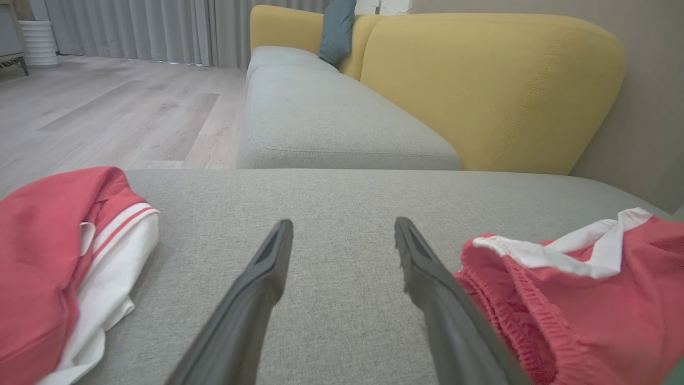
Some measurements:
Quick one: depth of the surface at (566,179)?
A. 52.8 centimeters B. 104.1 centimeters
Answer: A
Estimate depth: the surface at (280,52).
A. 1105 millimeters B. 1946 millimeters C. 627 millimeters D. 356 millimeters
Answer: B
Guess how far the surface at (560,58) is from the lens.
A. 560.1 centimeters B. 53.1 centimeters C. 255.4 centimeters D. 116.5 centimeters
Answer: B
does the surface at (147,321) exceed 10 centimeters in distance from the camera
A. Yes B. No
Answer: A
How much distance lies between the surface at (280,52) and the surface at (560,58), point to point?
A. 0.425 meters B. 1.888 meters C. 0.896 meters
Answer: B
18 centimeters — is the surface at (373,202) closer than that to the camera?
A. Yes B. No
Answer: B
